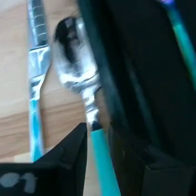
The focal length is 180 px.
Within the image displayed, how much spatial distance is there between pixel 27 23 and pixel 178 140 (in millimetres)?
155

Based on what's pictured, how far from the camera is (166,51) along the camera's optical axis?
0.14 meters

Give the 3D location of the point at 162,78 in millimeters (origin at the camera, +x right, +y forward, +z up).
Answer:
(48, 137, 15)

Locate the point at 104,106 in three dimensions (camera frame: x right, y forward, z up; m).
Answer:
(0.005, 0.139, -0.007)

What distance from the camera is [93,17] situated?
13.8cm

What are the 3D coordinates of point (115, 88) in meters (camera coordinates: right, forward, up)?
(0.012, 0.129, 0.007)

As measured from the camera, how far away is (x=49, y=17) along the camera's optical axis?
5.86 inches

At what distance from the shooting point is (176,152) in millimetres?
129

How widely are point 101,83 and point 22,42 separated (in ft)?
0.27

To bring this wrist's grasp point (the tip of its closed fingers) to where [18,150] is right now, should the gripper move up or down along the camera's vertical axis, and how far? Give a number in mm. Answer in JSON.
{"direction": "down", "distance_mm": 24}

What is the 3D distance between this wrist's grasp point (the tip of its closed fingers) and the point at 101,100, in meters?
0.04

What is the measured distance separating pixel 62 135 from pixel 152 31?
0.356 feet

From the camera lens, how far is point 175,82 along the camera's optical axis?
0.444 ft

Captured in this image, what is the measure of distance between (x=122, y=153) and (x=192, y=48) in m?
0.10

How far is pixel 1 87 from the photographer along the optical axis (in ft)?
0.49

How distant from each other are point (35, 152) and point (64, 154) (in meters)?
0.08

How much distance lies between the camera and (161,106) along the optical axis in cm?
13.5

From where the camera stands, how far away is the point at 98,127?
136 mm

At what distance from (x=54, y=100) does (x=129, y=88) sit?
0.200 ft

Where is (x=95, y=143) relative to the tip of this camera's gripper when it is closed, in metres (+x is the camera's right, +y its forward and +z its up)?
(-0.002, 0.023, -0.014)

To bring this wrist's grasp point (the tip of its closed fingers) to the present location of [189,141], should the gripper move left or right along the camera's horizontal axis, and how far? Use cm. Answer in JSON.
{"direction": "right", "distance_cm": 6.4}

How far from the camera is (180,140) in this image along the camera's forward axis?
5.11 inches
